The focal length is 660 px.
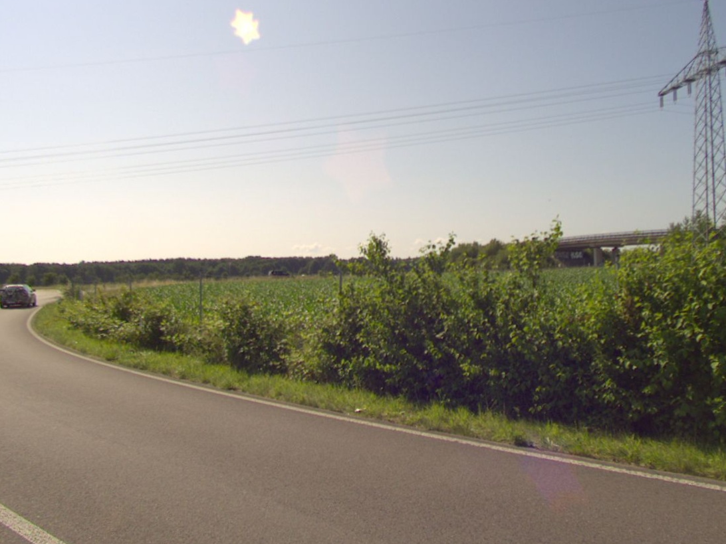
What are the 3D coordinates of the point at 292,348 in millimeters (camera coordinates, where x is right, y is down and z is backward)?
(-1317, 1394, -12431)

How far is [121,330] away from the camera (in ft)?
60.2

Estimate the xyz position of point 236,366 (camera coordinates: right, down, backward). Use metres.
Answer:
(-2.48, 1.81, -13.00)

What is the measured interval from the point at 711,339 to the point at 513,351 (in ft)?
7.57

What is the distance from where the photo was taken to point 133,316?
60.9 feet

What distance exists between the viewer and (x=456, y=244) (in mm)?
9794

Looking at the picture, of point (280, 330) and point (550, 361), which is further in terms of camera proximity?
point (280, 330)

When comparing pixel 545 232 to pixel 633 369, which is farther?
pixel 545 232

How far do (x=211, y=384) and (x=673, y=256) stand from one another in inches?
302

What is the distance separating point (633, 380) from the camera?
755 centimetres

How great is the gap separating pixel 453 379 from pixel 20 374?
8.48m

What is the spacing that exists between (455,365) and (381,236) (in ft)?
8.00

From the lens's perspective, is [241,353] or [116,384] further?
[241,353]

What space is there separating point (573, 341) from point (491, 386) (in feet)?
4.11

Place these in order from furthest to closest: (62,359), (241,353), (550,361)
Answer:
(62,359) → (241,353) → (550,361)

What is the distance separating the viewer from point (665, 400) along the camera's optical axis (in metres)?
7.12

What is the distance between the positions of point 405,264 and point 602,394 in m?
3.68

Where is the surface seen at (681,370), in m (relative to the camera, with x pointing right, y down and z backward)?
(3.34, 1.01, -6.91)

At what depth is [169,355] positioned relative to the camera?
51.4ft

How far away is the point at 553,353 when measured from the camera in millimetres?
7987

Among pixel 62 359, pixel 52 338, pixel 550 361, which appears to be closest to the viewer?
pixel 550 361

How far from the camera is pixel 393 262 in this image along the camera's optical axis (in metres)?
10.1

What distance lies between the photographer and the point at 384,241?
1037 cm
